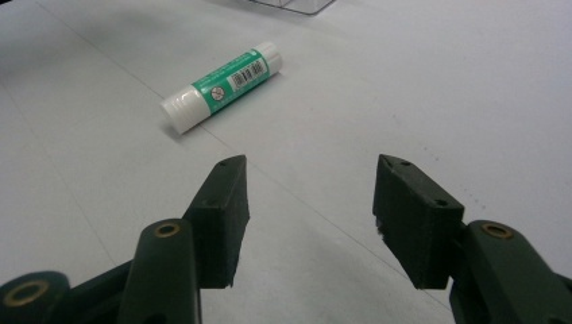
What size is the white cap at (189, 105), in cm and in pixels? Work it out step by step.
True size ≈ 2.5 cm
Edge pixels: (170, 118), (202, 98)
Size in pixels = √((202 - 170)² + (118 - 98)²) = 38 px
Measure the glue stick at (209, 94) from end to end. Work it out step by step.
True size ≈ 9.3 cm
Edge pixels: (170, 118), (278, 54)
Size in pixels = √((278 - 170)² + (118 - 54)²) = 126 px
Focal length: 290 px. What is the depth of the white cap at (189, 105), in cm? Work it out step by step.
Depth = focal length · true size / size in pixels = 290 · 2.5 / 38 = 19.1 cm
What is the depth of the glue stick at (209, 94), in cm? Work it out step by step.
Depth = focal length · true size / size in pixels = 290 · 9.3 / 126 = 21.4 cm
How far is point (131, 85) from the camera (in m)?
0.260
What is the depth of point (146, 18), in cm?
34.8
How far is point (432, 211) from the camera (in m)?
0.070
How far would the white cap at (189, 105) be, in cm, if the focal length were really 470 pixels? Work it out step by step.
Depth = focal length · true size / size in pixels = 470 · 2.5 / 38 = 30.9 cm
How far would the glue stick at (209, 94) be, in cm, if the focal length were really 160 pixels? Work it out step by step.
Depth = focal length · true size / size in pixels = 160 · 9.3 / 126 = 11.8 cm
